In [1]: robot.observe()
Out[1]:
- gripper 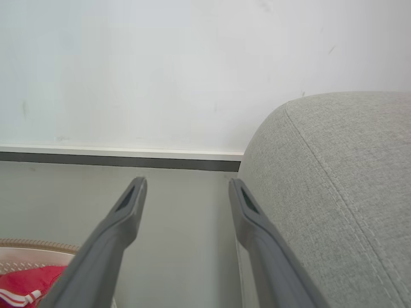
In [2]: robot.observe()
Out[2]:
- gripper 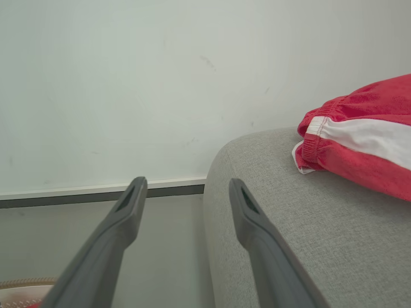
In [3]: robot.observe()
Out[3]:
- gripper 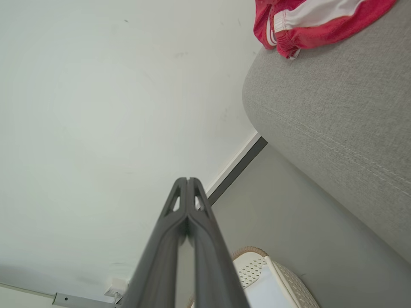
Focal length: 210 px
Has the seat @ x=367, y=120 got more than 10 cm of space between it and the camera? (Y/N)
Y

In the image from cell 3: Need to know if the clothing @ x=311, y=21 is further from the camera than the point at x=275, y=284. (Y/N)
N

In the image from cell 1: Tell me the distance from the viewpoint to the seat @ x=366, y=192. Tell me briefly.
About 15.0 cm.

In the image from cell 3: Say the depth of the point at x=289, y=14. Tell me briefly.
Its depth is about 24.8 cm.

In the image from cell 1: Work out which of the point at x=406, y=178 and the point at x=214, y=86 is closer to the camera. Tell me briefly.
It's the point at x=406, y=178.

